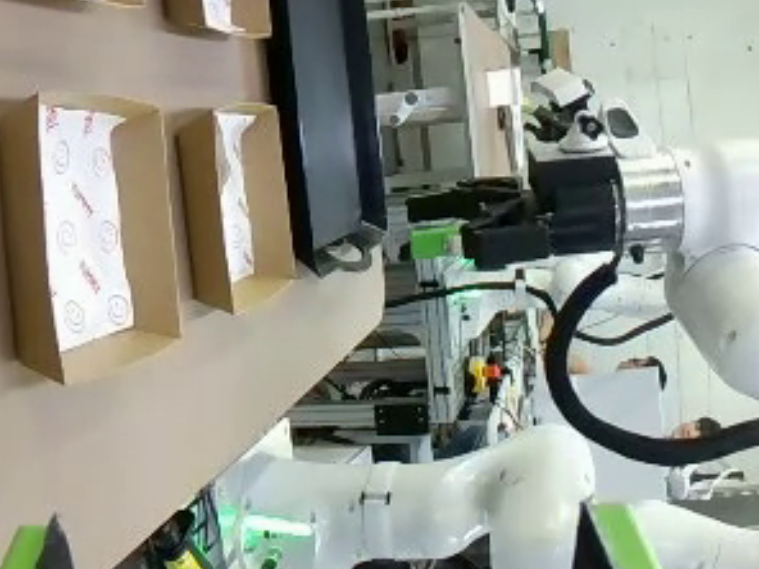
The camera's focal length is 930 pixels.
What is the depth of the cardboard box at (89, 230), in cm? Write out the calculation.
Physical size: about 15.6 cm
Endpoints: (77, 95), (102, 376)
Apparent size = sqrt((102 - 77)^2 + (376 - 95)^2) = 282 px
Depth = focal length * physical size / apparent size = 930 * 15.6 / 282 = 51.4 cm
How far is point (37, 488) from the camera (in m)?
0.440
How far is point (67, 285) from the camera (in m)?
0.488
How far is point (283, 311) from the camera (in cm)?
80.7
